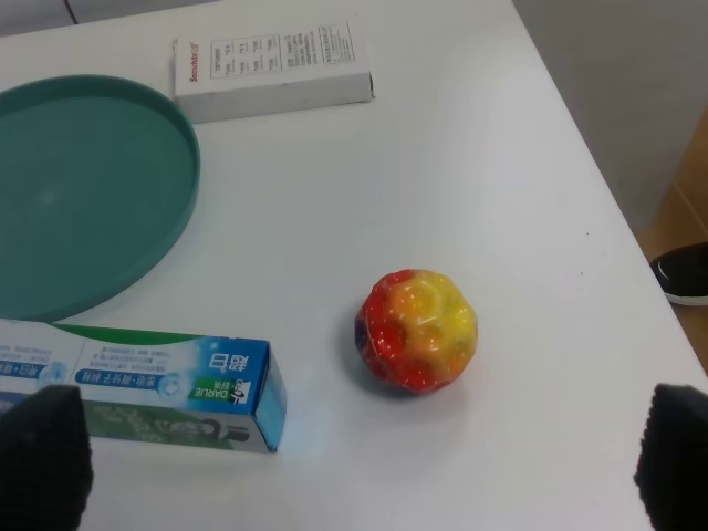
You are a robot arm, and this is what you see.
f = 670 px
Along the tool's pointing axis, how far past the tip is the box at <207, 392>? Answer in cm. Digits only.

18.8

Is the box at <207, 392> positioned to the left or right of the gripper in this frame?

left

